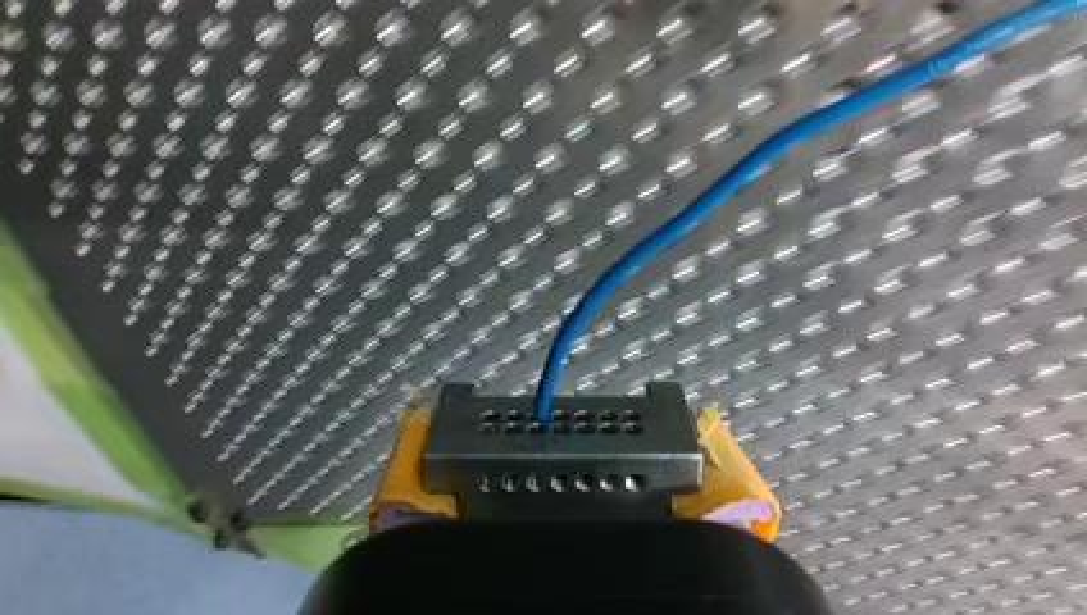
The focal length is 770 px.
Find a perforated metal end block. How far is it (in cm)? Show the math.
Pixel: (601, 459)
Opposite edges: (426, 449), (698, 449)
Apparent span = 698 - 426 = 272 px
True span ≈ 4.0 cm
Distance = focal length × true span / apparent span = 770 × 4.0 / 272 = 11.3 cm
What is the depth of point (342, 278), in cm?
29.4
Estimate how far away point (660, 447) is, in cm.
11.3
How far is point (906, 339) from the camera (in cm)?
24.5
